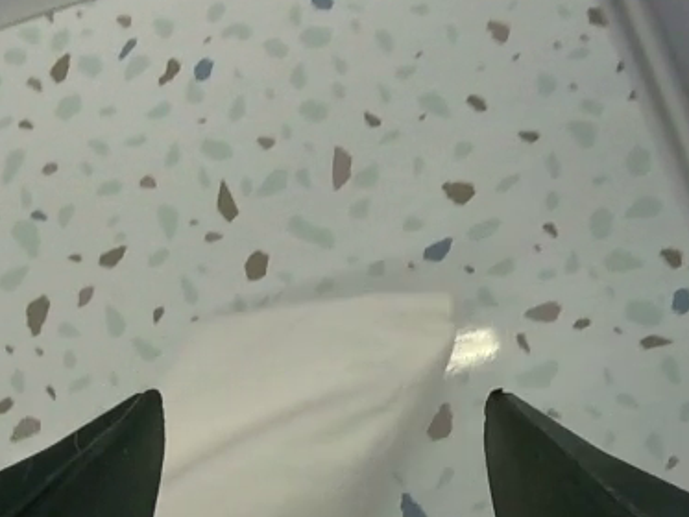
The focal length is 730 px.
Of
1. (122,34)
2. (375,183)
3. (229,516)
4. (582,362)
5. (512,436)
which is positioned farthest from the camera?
(122,34)

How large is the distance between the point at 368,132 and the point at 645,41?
193 mm

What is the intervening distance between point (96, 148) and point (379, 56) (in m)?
0.189

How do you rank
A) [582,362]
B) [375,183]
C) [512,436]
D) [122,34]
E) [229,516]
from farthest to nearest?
[122,34] → [375,183] → [582,362] → [229,516] → [512,436]

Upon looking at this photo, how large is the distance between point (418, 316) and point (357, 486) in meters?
0.104

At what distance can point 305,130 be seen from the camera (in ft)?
1.523

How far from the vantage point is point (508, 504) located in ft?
0.411

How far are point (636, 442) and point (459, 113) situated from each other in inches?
8.77

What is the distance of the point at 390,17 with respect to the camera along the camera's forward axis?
18.88 inches

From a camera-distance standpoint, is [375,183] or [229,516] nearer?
[229,516]

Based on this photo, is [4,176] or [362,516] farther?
[4,176]

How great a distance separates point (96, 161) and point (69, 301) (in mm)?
92

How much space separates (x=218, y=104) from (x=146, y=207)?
80 mm

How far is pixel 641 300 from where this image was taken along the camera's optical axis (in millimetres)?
429

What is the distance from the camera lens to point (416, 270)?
43.9 cm

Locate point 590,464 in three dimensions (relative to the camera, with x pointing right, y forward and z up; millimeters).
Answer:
(34, 100, -29)

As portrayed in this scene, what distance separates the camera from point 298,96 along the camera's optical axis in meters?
0.470

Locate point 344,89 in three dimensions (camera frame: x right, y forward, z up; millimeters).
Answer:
(0, 469, 106)

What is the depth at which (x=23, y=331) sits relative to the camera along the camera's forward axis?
17.41 inches

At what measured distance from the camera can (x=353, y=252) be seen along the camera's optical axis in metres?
0.444

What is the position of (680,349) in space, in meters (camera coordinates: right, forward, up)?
(0.195, 0.421, -0.053)

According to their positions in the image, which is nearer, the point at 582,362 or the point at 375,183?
the point at 582,362

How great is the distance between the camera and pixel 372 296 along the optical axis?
43.3cm
